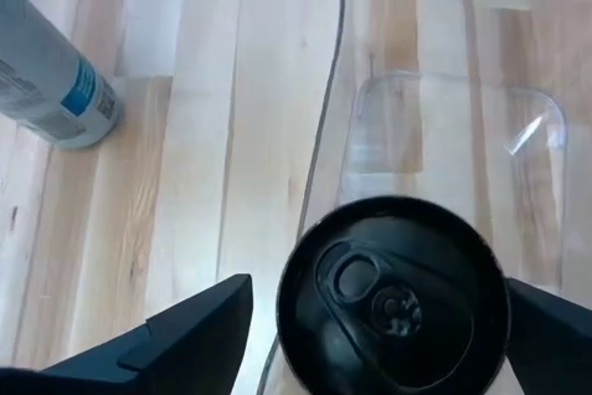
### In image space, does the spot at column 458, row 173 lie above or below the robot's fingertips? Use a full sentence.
The spot at column 458, row 173 appears above the robot's fingertips in the photo.

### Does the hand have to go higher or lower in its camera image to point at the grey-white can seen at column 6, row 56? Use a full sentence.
To aim directly at the grey-white can seen at column 6, row 56, the end effector must shift, in its own camera frame, up.

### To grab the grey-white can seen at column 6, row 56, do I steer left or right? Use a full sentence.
From the hand's current position, the grey-white can seen at column 6, row 56 is to the left.

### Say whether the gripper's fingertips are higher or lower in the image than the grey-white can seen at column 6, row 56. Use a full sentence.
The gripper's fingertips are lower in the image.

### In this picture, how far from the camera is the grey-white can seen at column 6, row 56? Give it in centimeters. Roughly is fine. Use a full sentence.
The image puts the grey-white can seen at column 6, row 56 at a depth of 19 cm.

